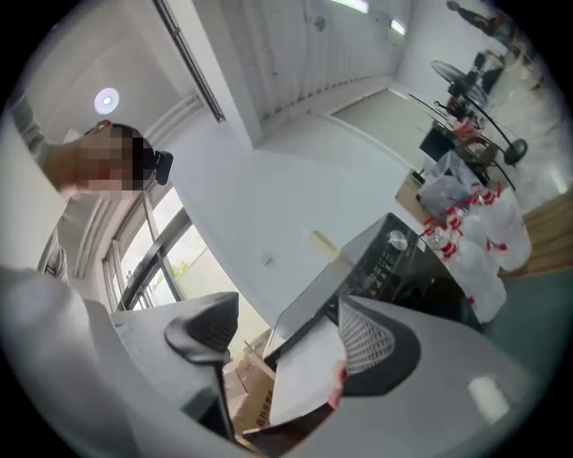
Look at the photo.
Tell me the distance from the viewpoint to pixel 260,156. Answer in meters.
The camera is 1.51 meters from pixel 260,156.
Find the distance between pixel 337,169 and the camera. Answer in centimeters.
Somewhere near 136 centimeters.
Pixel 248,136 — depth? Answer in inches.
Approximately 54 inches.
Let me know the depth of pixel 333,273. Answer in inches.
Depth: 19 inches.
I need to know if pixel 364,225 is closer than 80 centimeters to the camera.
no
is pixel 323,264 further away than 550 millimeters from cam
yes
